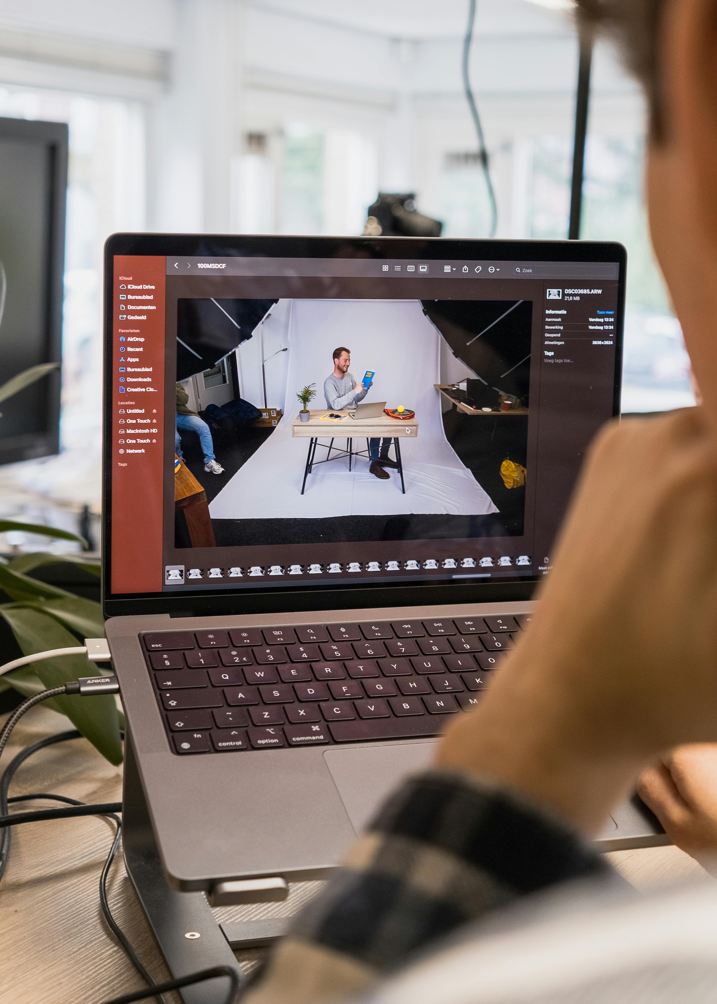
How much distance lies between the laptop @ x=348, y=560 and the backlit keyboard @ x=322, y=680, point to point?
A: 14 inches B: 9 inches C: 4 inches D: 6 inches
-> C
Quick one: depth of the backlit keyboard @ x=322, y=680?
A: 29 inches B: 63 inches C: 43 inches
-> A
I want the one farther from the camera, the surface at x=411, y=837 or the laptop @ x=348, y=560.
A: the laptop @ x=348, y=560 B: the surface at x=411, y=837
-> A
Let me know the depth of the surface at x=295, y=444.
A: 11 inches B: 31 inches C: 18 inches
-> B
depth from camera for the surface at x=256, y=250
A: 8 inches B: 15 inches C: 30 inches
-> C
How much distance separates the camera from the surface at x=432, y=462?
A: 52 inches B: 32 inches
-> B
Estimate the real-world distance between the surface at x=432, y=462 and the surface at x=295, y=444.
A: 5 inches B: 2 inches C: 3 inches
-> C
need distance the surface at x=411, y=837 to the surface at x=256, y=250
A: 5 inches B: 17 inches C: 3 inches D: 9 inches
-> B
